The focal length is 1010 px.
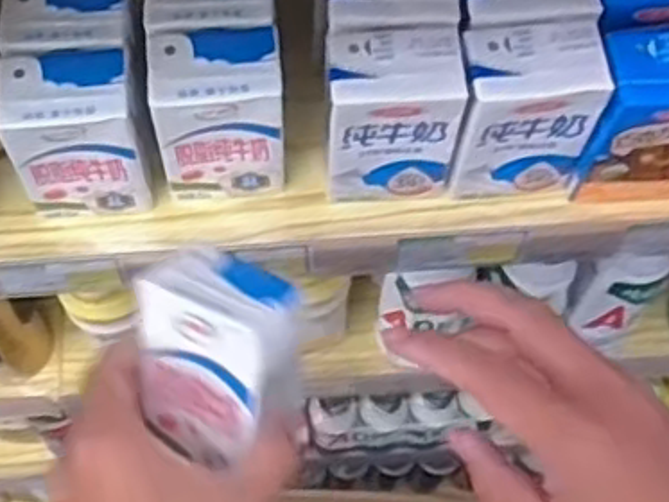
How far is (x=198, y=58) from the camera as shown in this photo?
481mm

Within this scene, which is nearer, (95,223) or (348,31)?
(348,31)

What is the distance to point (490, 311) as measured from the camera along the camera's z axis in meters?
0.416

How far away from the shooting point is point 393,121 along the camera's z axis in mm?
493

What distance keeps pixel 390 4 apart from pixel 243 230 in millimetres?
154

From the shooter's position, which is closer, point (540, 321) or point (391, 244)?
point (540, 321)

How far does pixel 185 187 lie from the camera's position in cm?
55.9

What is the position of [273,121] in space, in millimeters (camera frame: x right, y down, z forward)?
(-30, -64, 497)

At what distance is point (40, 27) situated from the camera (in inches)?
19.07

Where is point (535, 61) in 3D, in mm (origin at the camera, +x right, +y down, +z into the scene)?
(95, -90, 485)

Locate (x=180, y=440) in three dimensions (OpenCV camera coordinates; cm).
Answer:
(-7.3, 8.9, 47.5)

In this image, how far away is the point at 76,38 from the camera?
48.5 cm

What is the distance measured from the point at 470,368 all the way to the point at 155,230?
0.248 metres

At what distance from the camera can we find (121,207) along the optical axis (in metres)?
0.552

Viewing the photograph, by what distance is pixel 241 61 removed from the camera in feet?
1.580

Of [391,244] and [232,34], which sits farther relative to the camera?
[391,244]

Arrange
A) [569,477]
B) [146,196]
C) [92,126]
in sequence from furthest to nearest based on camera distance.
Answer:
1. [146,196]
2. [92,126]
3. [569,477]

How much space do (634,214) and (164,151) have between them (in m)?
0.267

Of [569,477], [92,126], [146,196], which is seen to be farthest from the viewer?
[146,196]

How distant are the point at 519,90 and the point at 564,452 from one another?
0.183 metres

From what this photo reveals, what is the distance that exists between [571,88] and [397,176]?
0.111m

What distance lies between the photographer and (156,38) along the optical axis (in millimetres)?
486

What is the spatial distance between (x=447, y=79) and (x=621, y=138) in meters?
0.099
